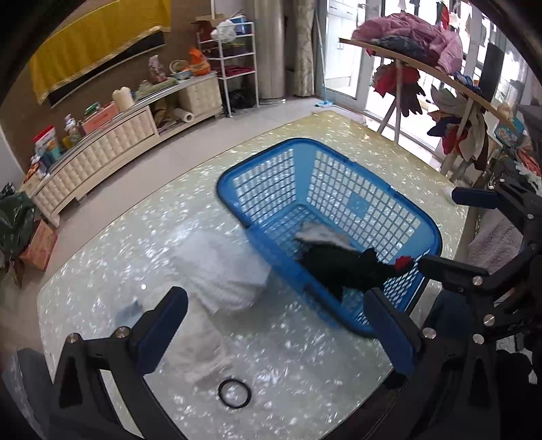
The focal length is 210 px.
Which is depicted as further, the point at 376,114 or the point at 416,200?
the point at 376,114

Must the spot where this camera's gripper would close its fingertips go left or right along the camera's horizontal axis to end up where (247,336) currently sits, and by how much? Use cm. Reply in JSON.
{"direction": "left", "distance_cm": 3.6}

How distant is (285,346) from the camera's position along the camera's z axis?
251 mm

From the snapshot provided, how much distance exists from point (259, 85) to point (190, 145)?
33.99 inches

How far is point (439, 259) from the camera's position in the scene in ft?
0.322

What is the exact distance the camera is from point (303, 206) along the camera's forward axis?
0.376m

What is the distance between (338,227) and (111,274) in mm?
442

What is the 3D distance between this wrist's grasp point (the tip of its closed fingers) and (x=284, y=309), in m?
0.174

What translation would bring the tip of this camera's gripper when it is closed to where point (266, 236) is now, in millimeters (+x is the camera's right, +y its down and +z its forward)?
(-6, -26, 69)

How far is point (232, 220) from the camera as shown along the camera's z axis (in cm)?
37.7

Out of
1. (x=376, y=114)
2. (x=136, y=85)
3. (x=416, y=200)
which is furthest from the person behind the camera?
(x=376, y=114)

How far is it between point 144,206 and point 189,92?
1.273m

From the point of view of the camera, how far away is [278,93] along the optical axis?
162.9 cm

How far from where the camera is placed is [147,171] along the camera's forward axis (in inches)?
45.57

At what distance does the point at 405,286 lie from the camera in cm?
18.7

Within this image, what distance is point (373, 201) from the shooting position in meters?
0.261

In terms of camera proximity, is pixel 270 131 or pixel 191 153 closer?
pixel 270 131

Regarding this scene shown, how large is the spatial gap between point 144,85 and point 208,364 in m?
1.596

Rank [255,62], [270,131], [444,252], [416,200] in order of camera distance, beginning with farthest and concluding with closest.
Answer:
1. [255,62]
2. [270,131]
3. [416,200]
4. [444,252]

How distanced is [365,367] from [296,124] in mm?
623

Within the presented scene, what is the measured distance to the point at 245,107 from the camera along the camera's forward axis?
1.585 m

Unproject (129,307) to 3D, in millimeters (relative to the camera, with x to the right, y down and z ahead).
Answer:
(-247, 138, 272)

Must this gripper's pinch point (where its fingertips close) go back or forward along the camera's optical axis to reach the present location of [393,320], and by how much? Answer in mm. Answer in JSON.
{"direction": "back", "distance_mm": 59}

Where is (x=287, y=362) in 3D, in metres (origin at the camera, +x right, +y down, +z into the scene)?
(0.018, 0.183, 0.237)

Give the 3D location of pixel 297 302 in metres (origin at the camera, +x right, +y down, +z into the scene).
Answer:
(0.035, 0.109, 0.288)

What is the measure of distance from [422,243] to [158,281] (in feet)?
1.325

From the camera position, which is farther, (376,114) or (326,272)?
(376,114)
